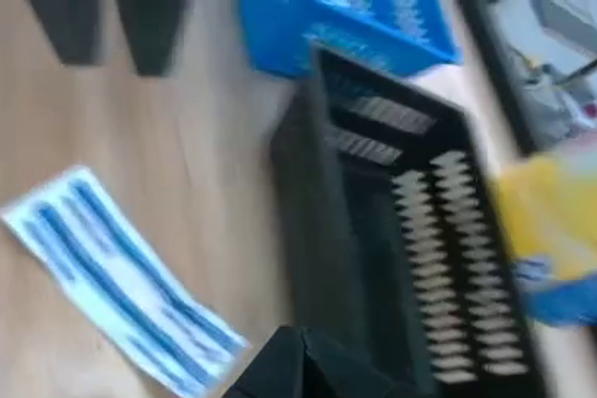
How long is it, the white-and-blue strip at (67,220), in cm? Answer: Tip to tip, the white-and-blue strip at (67,220) measures about 9.2 centimetres.
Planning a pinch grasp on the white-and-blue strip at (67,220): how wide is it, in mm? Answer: The breadth of the white-and-blue strip at (67,220) is about 33 millimetres.
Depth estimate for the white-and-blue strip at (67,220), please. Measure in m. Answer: Along the camera's viewing axis, the white-and-blue strip at (67,220) is 0.164 metres out.
